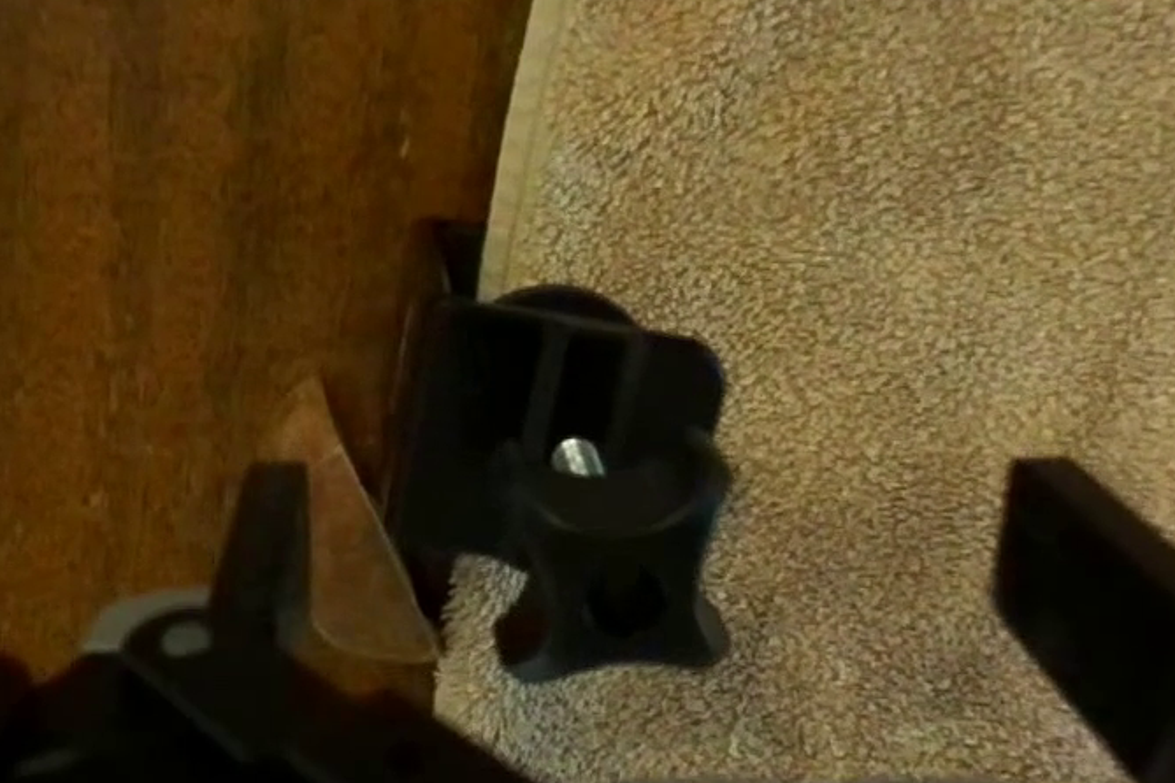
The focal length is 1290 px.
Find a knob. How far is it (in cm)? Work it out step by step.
Pixel: (615, 553)
Edges: (513, 555), (705, 555)
Apparent span = 705 - 513 = 192 px
Real span ≈ 3.4 cm
Distance from the camera = focal length · real span / apparent span = 1290 · 3.4 / 192 = 22.8 cm
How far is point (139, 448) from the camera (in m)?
0.290
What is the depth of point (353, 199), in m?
0.275
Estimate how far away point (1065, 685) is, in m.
0.144
